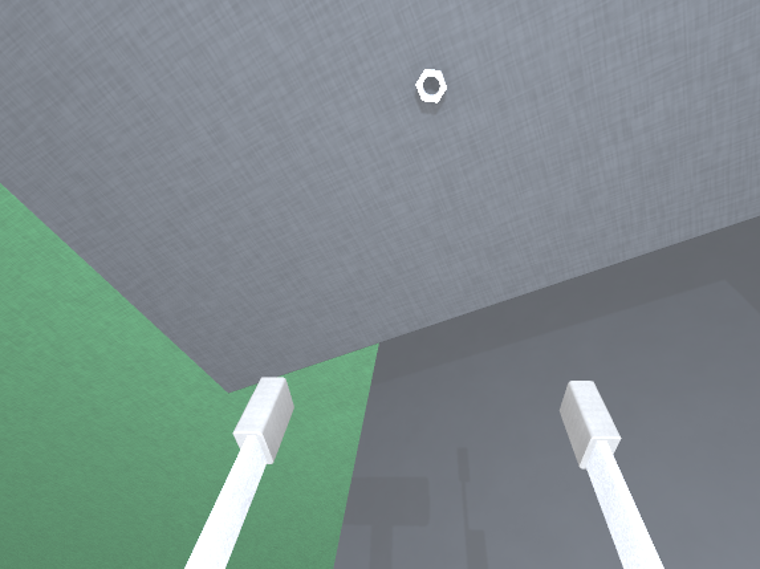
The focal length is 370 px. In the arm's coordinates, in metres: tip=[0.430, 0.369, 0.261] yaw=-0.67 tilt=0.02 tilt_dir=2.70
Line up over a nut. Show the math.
Nut: at (422, 90)
Spot straight below the gripper: (433, 197)
Offset right in the picture ≈ -0.009 m
Offset up in the picture ≈ 0.081 m
Picture right, in the arm's axes = (cos(yaw), sin(yaw)) = (cos(-0.67), sin(-0.67)) = (0.784, -0.621)
Picture up, in the arm's axes = (-sin(yaw), cos(yaw)) = (0.621, 0.784)
Move = offset right · picture right + offset up · picture up = -0.009 · (0.784, -0.621) + 0.081 · (0.621, 0.784) = (0.043, 0.069) m
Target = tip + move = (0.430, 0.369) + (0.043, 0.069) = (0.473, 0.438) m
Length of the move = √(0.043² + 0.069²) = 0.081 m
Lined up before the move (within 0.02 m)? 0.081 ≥ 0.02, so no
